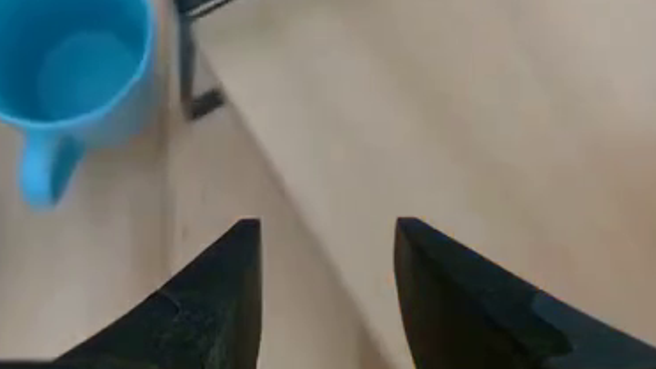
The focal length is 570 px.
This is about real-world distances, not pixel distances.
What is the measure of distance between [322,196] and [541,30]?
0.11 meters

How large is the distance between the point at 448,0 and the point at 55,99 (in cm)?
22.7

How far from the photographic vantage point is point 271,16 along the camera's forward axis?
201mm

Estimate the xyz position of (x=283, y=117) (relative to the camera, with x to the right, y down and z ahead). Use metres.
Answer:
(-0.016, -0.024, 0.199)

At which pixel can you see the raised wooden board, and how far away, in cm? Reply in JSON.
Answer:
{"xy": [497, 50], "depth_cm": 21.8}

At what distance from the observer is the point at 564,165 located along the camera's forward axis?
8.70 inches

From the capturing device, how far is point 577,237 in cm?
22.0

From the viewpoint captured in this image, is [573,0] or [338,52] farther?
[573,0]

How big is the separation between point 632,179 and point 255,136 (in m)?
0.14

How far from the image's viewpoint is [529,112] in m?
0.22

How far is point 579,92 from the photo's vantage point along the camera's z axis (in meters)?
0.22

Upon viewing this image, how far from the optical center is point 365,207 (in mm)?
203

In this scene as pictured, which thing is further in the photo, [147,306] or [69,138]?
[69,138]

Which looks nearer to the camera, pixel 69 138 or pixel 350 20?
pixel 350 20

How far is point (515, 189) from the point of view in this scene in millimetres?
216

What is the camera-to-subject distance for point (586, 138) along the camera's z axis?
223 millimetres

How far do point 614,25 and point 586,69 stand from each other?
2.3 cm

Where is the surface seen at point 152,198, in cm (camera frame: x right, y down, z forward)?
(-10.3, 0.8, 32.8)
